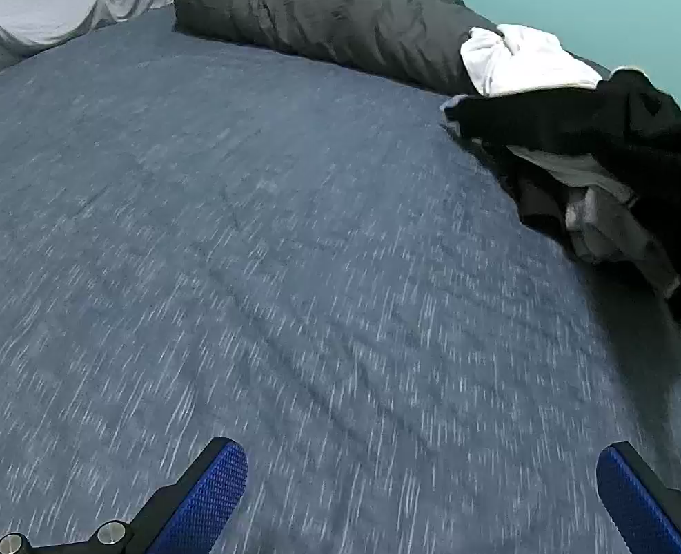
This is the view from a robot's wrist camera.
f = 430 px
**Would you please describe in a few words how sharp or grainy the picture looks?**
Slightly soft and grainy.

**Pixel <283, 510> — depth? Reply in plain English.**
Looks like 21.8 cm.

**camera to the spot seen at <524, 59> distance pls
Reply in plain English.**
Roughly 57.8 cm from the viewpoint.

**Could you work out the distance between the spot seen at <524, 59> and pixel <105, 186>? Reply in plain English.**
Approximately 61.5 cm.

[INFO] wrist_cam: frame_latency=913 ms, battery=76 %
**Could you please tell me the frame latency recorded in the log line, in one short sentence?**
The recorded frame latency is 913 ms.

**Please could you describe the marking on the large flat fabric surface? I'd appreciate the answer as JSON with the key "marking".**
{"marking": "short, pale streaks"}

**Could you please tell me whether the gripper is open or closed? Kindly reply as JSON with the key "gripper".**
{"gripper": "open"}

**I'd like to know how much farther pixel <109, 65> is than pixel <66, 229> from where the camera is. Reply in plain English.**
It's 25.5 cm deeper.

